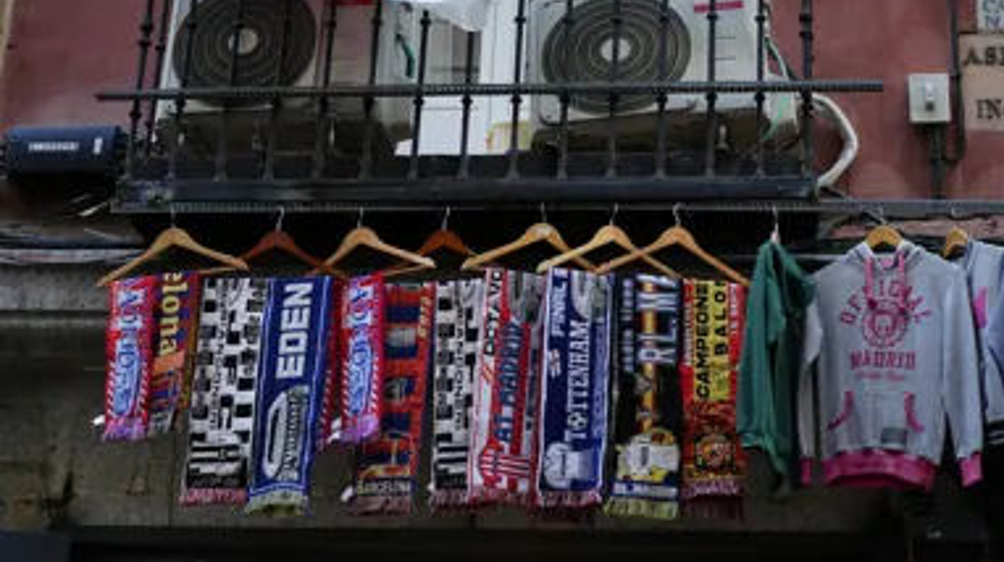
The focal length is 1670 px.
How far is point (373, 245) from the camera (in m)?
5.895
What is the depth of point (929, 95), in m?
6.562
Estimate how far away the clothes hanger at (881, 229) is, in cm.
572.7
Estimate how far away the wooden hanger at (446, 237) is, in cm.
600.0
